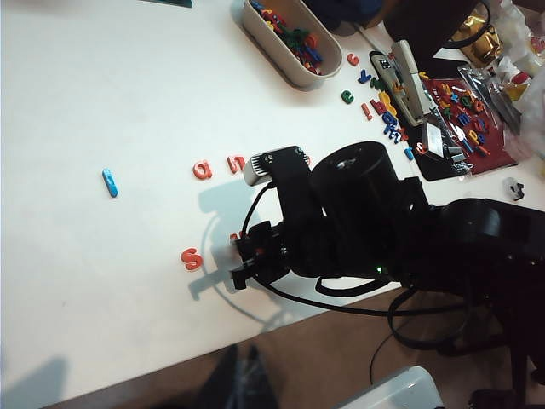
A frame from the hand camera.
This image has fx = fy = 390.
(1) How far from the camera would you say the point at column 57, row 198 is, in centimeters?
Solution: 39 cm
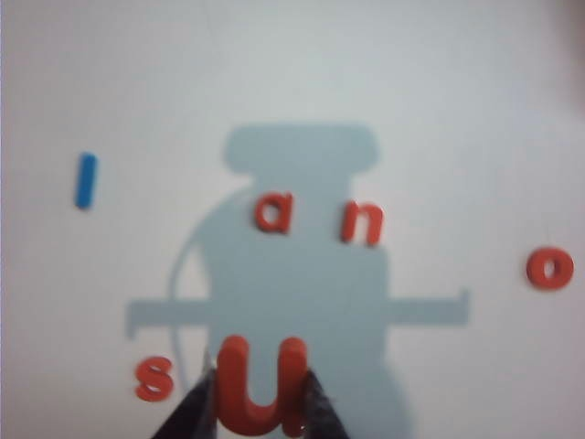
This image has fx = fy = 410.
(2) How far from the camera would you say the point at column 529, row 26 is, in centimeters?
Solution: 24 cm
